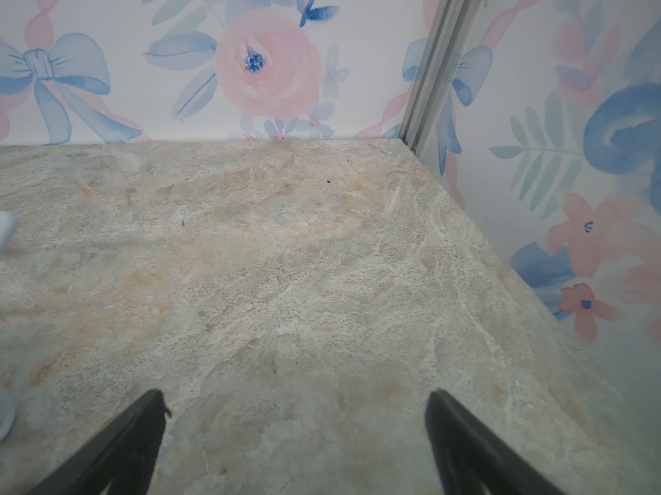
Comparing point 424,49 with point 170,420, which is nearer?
point 170,420

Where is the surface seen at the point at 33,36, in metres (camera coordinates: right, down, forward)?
(-0.332, -0.223, 0.271)

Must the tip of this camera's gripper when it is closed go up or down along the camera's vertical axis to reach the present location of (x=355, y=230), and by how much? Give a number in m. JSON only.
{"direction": "up", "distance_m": 0.066}

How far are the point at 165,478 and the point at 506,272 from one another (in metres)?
0.303

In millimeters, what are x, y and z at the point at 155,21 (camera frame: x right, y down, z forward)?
(-203, -248, 300)

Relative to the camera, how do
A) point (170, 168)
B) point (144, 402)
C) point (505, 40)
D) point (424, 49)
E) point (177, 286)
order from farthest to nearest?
1. point (424, 49)
2. point (505, 40)
3. point (170, 168)
4. point (177, 286)
5. point (144, 402)

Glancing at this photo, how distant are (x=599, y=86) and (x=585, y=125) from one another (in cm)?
2.8

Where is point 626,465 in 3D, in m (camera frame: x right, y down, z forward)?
(0.171, 0.120, 0.187)

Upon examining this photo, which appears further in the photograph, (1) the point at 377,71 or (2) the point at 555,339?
(1) the point at 377,71

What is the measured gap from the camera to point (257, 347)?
0.189 meters

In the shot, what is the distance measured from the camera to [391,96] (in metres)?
0.448

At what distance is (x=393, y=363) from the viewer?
199 mm

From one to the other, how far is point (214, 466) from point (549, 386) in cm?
22.3

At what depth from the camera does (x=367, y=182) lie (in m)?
0.354

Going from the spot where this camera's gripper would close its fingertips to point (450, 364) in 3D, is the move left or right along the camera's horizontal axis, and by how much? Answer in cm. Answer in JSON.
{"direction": "right", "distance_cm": 9.6}

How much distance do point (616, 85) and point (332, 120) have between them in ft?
0.991

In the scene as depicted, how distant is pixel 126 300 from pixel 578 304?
1.317 ft

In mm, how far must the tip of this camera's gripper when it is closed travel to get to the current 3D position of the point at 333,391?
94

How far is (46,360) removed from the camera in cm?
15.8

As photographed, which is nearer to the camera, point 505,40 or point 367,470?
point 367,470

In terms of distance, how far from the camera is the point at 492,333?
0.764ft

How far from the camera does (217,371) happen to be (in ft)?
0.569

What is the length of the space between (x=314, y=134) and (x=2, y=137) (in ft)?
1.400

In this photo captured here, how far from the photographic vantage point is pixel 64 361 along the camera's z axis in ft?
0.524

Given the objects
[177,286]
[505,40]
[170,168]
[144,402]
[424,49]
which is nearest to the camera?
[144,402]

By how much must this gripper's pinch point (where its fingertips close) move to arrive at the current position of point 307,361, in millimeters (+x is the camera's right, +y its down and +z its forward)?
(-3, 22, 95)

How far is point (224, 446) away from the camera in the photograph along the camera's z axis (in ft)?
0.488
